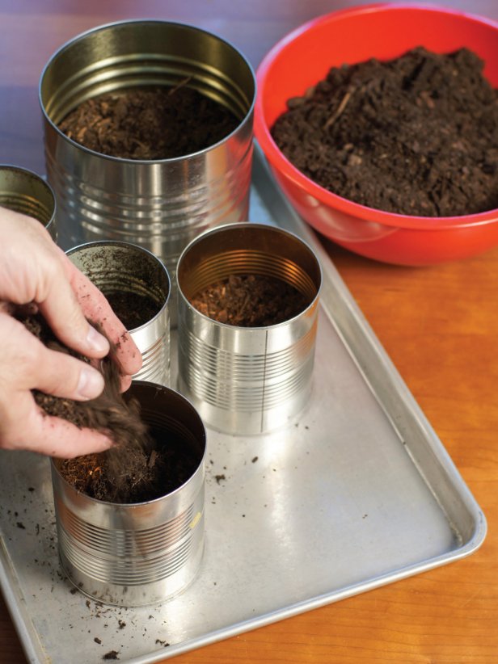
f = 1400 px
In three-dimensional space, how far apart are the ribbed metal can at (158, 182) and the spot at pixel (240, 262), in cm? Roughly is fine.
approx. 11cm
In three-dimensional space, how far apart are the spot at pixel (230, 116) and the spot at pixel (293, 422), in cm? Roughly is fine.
approx. 25cm
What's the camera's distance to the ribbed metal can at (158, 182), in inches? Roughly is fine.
approx. 39in
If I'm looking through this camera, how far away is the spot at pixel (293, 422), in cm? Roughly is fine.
approx. 105cm
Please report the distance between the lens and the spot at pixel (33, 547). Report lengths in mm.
approx. 967mm
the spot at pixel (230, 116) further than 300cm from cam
no
